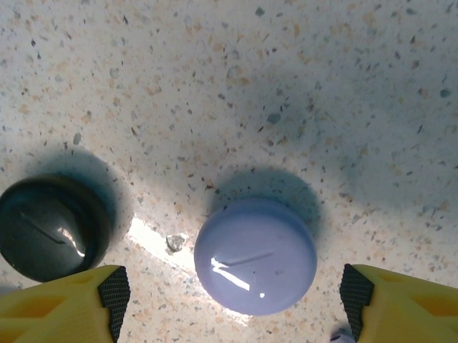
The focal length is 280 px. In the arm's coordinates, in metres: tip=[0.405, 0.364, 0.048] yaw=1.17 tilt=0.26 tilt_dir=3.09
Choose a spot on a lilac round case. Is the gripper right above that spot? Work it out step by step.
Lilac round case: pixel (255, 253)
Where the gripper would land: (237, 257)
Gap right in the picture ≈ 0.007 m
Gap up in the picture ≈ 0.002 m
Picture right, in the arm's axes = (cos(yaw), sin(yaw)) = (cos(1.17), sin(1.17)) = (0.390, 0.921)
Picture up, in the arm's axes = (-sin(yaw), cos(yaw)) = (-0.921, 0.390)
Move = gap right * picture right + gap up * picture up = 0.007 * (0.390, 0.921) + 0.002 * (-0.921, 0.390) = (0.001, 0.007) m
New position = tip + move = (0.405, 0.364) + (0.001, 0.007) = (0.406, 0.371) m
Distance to move = sqrt(0.001^2 + 0.007^2) = 0.007 m
Lined up (within 0.02 m)? 0.007 < 0.02, so yes
